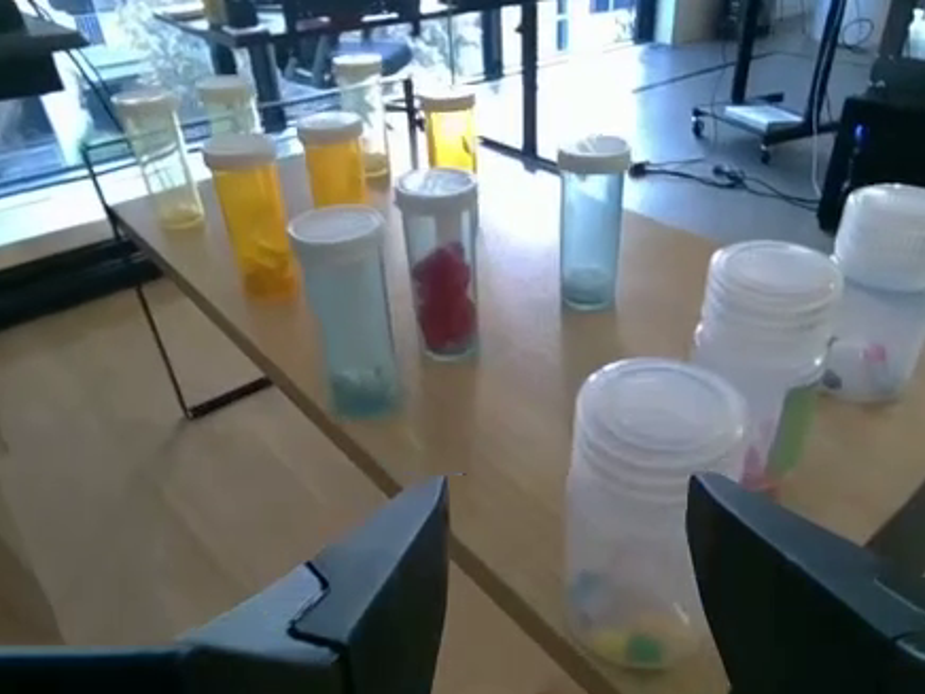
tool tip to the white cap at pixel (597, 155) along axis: 15.0 cm
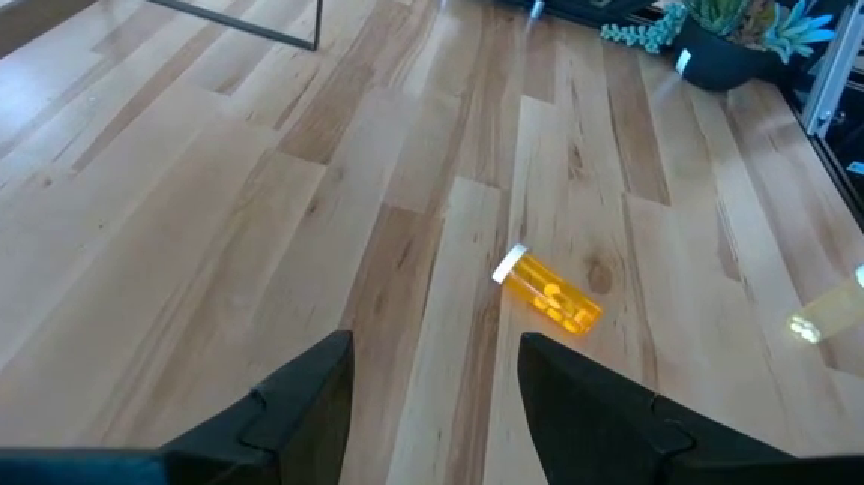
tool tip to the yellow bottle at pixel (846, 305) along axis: 17.8 cm
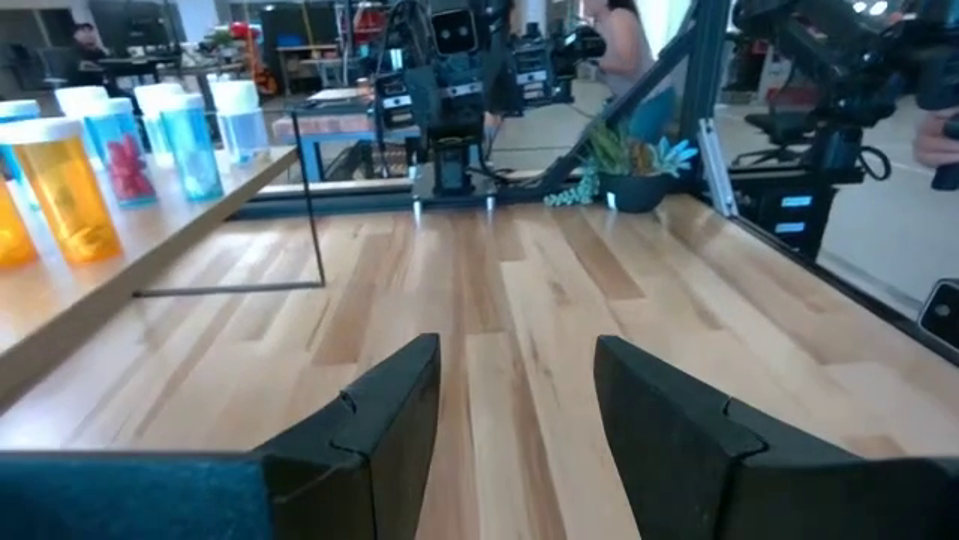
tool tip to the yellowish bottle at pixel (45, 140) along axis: 11.0 cm
